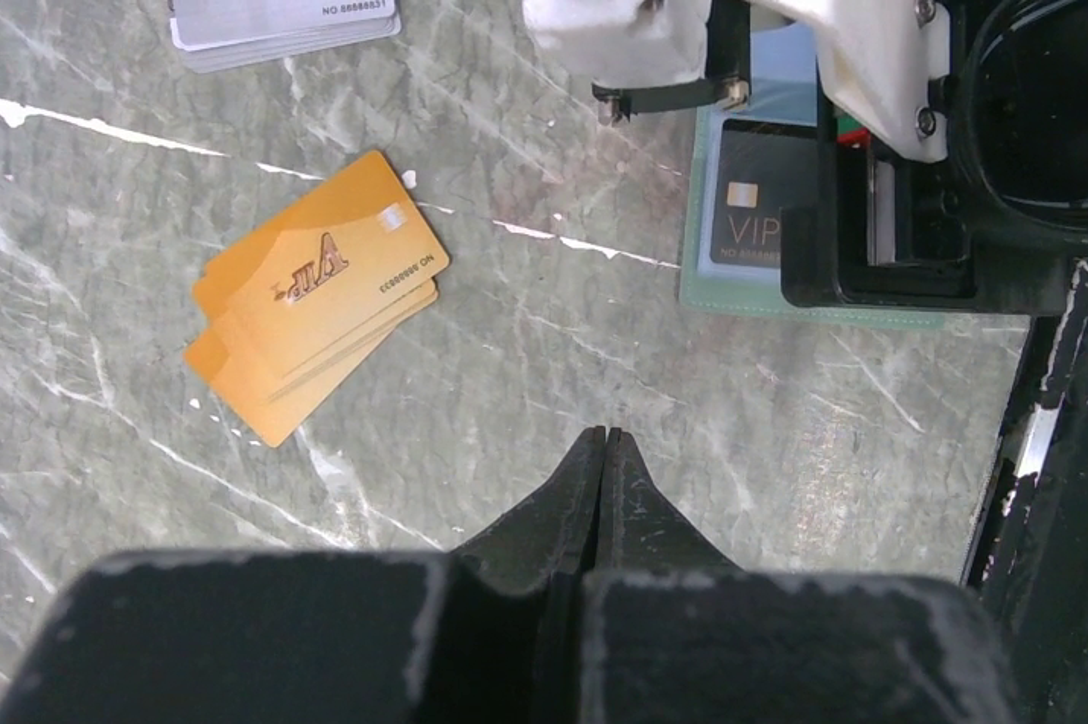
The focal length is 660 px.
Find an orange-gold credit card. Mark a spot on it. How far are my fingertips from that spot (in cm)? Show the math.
Where the fingertips would meet: pixel (610, 446), depth ~ 14.9 cm
Orange-gold credit card: pixel (337, 262), depth ~ 26.0 cm
Ahead = object depth - fingertip depth = 26.0 - 14.9 = 11.1 cm
Right of the fingertips ~ -11.3 cm
Down from the fingertips ~ -6.0 cm
Straight-line distance = sqrt(ahead**2 + right**2 + down**2) = sqrt(11.1**2 + (-11.3)**2 + (-6.0)**2) = 16.9 cm
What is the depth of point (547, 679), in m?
0.05
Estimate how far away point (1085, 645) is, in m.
0.27
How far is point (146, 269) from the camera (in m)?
0.27
